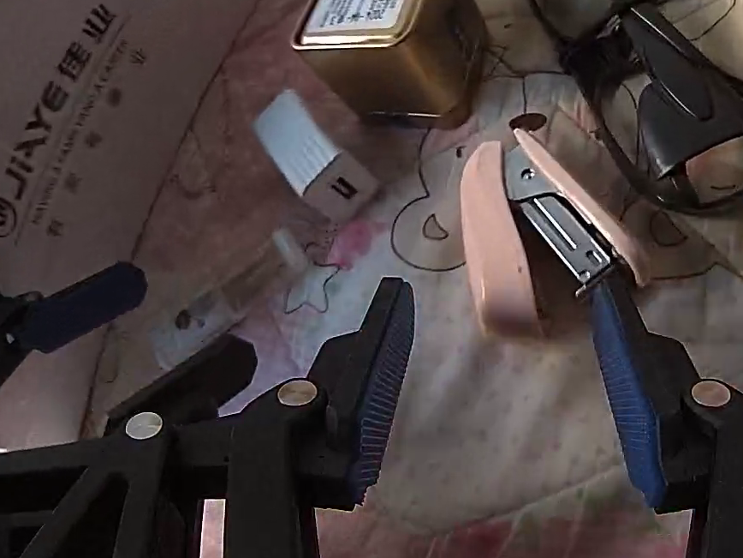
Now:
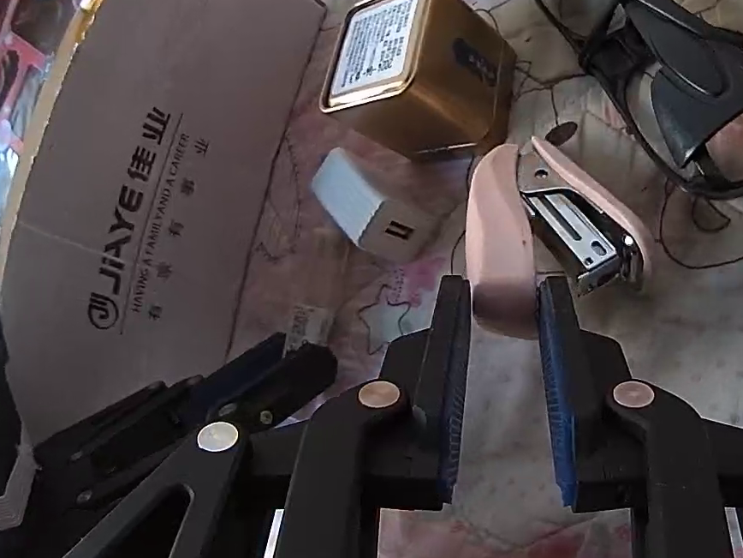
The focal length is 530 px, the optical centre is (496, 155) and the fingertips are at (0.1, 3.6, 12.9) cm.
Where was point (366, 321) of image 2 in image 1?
[287, 279]
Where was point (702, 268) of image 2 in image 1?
[656, 279]
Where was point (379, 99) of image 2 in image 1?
[362, 47]
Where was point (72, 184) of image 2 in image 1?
out of view
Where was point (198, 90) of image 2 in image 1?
out of view
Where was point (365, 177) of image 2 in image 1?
[318, 125]
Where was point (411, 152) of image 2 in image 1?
[366, 110]
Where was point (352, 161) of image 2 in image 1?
[304, 107]
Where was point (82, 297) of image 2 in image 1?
out of view
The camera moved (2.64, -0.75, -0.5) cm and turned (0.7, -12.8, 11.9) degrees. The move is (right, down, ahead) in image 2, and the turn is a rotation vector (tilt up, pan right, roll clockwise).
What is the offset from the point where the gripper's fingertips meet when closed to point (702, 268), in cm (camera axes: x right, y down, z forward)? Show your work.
Match in image 1: (656, 279)
Lens distortion: large, but it mostly cancels out here
With the camera's turn undone = (656, 279) rotated by (-0.7, 12.8, -11.9) degrees = (823, 247)
Shift in x = 823 - 702 = 121 px
Pixels from centre = 823 - 496 = 327 px
Depth = (focal length * move right - pixels from centre * move ahead) / shift = (530 * 2.64 - 327 * (-0.5)) / 121 = (1399.2 - (-163.5)) / 121 = 1562.7 / 121 = 12.9 cm
Right of the camera ≈ 5.4 cm
Down from the camera ≈ 3.0 cm
Offset = (right, down, depth) - fingertips = (5.4, 3.0, 12.9) - (0.1, 3.6, 12.9) = (5.3, -0.6, 0.0) cm
Would closing now pinch that exact spot? no
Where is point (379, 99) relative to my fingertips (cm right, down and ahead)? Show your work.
Match in image 1: (362, 47)
Lens distortion: small
With the camera's turn undone = (362, 47) rotated by (-0.7, 12.8, -11.9) degrees = (465, 74)
Shift in x = 465 - 379 = 86 px
Pixels from centre = 465 - 496 = -31 px
Depth = (focal length * move right - pixels from centre * move ahead) / shift = (530 * 2.64 - (-31) * (-0.5)) / 86 = (1399.2 - 15.5) / 86 = 1383.7 / 86 = 16.1 cm
Right of the camera = (x - centre x) * depth / focal length = (379 - 496) * 16.1 / 530 = -3.6 cm
Down from the camera = (y - centre y) * depth / focal length = (99 - 155) * 16.1 / 530 = -1.7 cm
Offset = (right, down, depth) - fingertips = (-3.6, -1.7, 16.1) - (0.1, 3.6, 12.9) = (-3.7, -5.3, 3.2) cm
Would closing now pinch that exact spot? no
